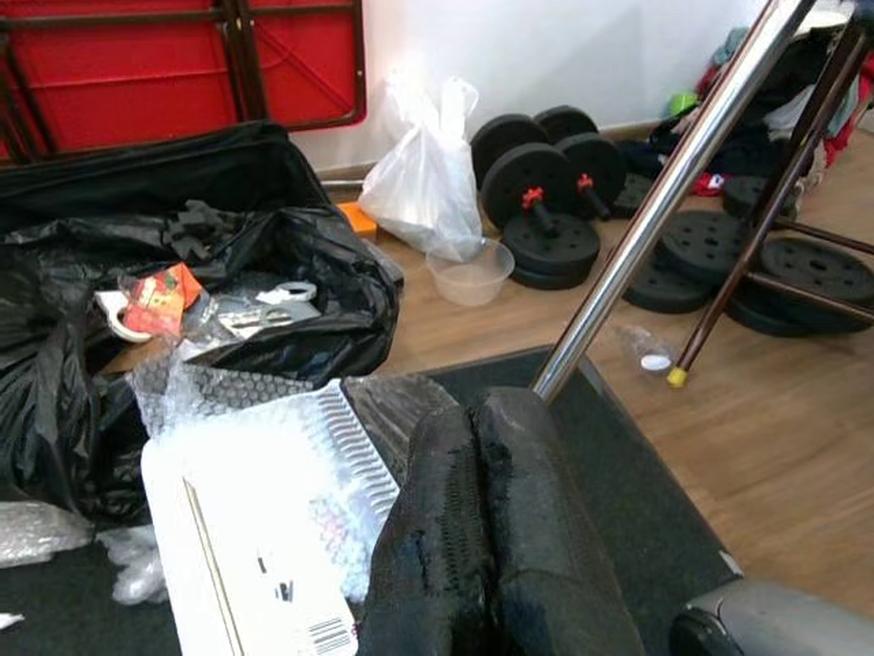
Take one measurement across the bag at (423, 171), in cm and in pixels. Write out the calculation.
True size ~ 31.3 cm
Edges: (418, 249), (428, 99)
Size in pixels = sqrt((428 - 418)**2 + (249 - 99)**2) = 150 px
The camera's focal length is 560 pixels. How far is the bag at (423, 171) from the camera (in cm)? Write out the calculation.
Depth = focal length * true size / size in pixels = 560 * 31.3 / 150 = 116.9 cm
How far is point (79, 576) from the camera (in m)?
0.664
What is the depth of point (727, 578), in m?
0.734
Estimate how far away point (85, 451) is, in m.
0.615
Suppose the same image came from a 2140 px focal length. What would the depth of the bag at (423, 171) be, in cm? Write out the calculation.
Depth = focal length * true size / size in pixels = 2140 * 31.3 / 150 = 446.5 cm
